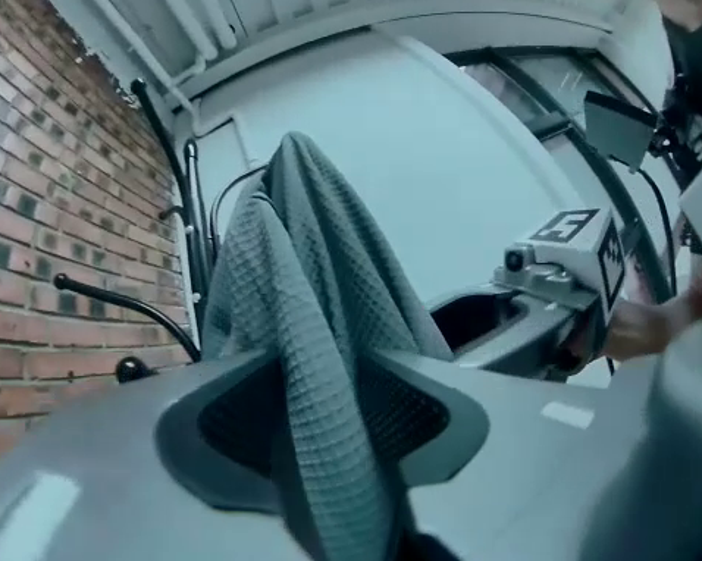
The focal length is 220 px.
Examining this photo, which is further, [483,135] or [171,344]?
[483,135]

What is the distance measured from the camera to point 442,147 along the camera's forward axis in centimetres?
67.2

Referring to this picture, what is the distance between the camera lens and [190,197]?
0.24 meters

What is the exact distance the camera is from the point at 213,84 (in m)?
0.79

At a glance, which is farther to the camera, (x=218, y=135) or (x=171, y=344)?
(x=218, y=135)

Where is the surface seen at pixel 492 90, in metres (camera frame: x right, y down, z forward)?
(1.092, -1.312, 1.145)

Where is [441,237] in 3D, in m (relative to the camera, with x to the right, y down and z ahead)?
(0.262, -0.119, 0.620)

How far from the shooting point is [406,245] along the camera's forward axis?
24.48 inches

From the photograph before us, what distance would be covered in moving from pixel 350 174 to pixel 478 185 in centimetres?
42.1

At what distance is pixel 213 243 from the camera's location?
0.847 ft

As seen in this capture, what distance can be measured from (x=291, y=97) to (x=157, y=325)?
3.407 feet

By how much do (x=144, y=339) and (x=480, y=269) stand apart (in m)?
0.91

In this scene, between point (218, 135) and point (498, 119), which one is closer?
point (498, 119)

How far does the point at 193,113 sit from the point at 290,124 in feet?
1.90

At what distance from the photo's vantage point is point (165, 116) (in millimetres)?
717

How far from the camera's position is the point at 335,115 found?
28.73 inches

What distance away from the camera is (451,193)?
64.2cm

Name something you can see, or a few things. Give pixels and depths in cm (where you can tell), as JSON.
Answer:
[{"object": "garment", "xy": [319, 357]}, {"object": "black coat rack", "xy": [190, 210], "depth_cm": 24.1}]
